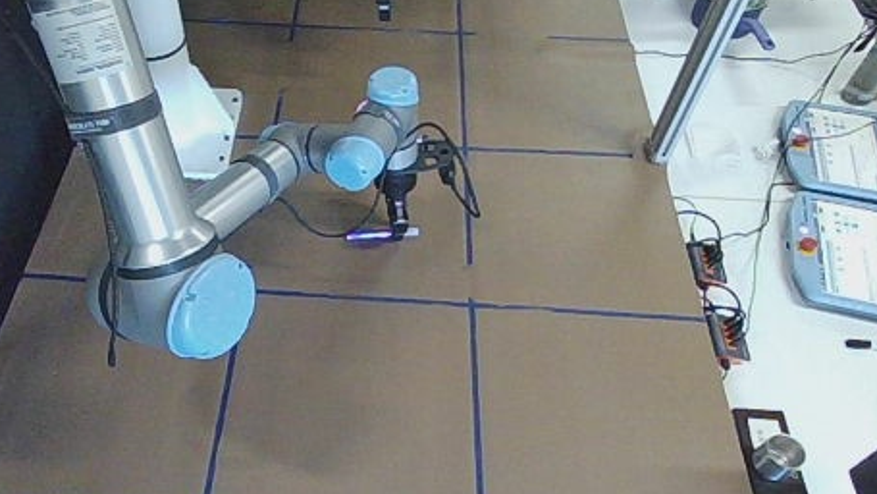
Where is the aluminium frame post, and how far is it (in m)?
(712, 53), 1.224 m
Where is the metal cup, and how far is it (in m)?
(779, 456), 1.091 m
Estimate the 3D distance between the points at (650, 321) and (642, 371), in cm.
10.6
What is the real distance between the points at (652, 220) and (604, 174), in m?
0.142
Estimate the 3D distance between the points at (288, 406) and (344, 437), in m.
0.103
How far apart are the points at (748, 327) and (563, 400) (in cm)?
44.2
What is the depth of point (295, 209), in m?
1.355
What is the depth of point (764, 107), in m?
1.702
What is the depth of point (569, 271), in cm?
128.4
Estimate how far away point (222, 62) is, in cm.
162.9
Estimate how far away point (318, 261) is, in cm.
129.6
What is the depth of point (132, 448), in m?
1.083
